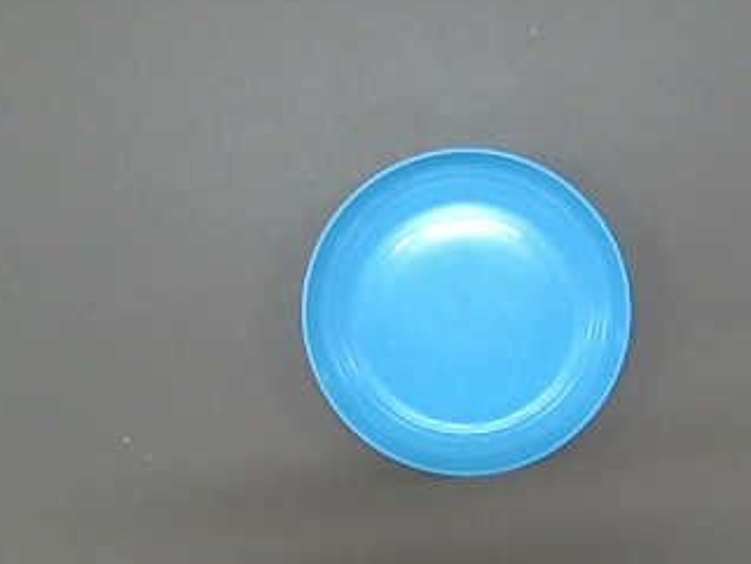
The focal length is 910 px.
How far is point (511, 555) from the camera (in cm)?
59.0
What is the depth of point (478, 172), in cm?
54.5
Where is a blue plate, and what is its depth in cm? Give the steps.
Position in the image: (466, 289)
Endpoints: (302, 312), (630, 312)
Size in the image = 630 - 302 = 328 px
True size ≈ 19.8 cm
Distance = focal length · true size / size in the image = 910 · 19.8 / 328 = 54.9 cm
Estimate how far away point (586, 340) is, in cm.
56.2
